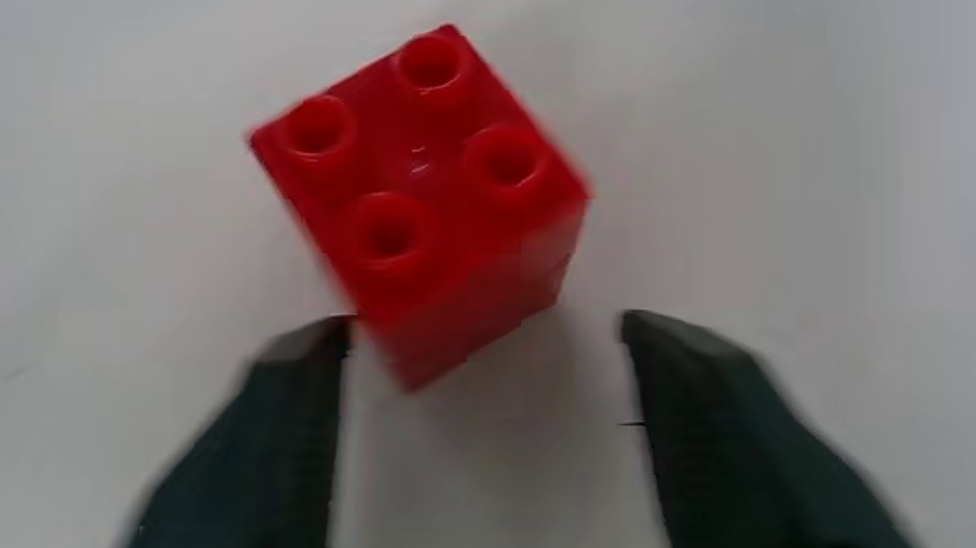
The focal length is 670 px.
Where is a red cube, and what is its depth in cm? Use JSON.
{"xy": [442, 205], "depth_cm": 8.5}
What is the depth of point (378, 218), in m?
0.082
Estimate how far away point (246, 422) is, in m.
0.072
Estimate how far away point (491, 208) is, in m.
0.084
